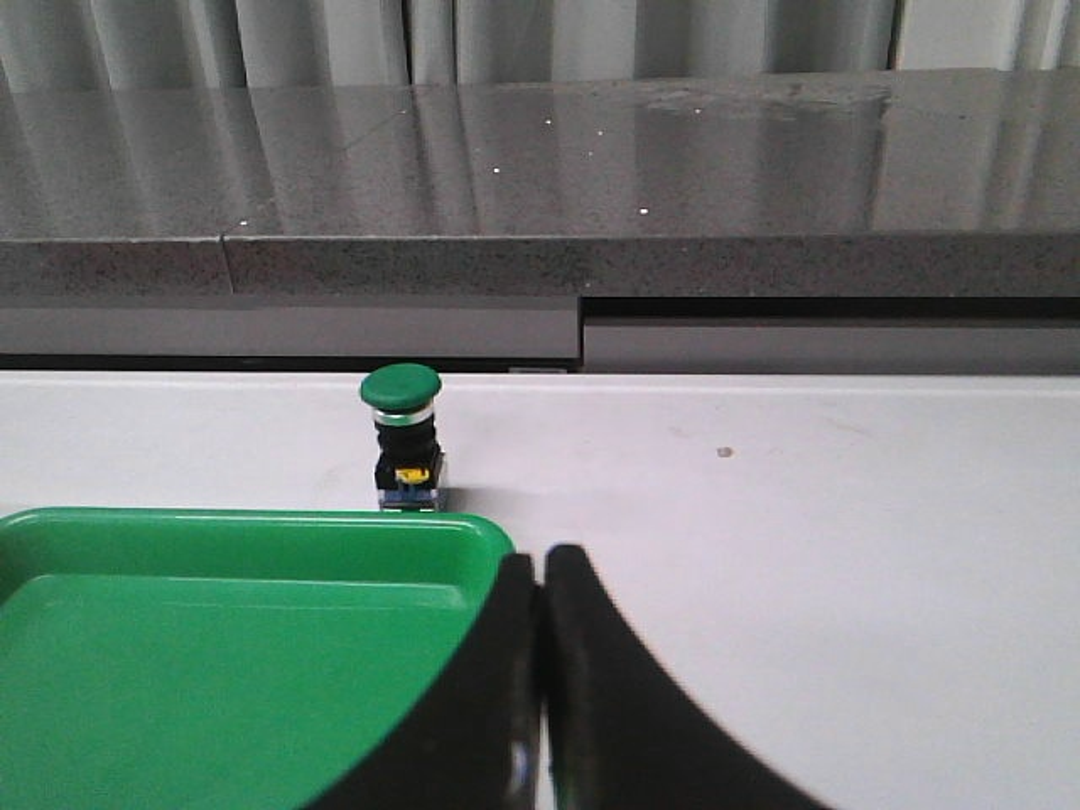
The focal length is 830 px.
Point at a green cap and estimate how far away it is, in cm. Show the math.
Location: (402, 387)
Edges: (360, 387), (439, 387)
Span in the image = 439 - 360 = 79 px
Actual span ~ 3.7 cm
Distance = focal length * actual span / span in the image = 830 * 3.7 / 79 = 38.9 cm
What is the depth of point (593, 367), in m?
0.563
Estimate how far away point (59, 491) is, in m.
0.461
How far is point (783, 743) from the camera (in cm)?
30.0
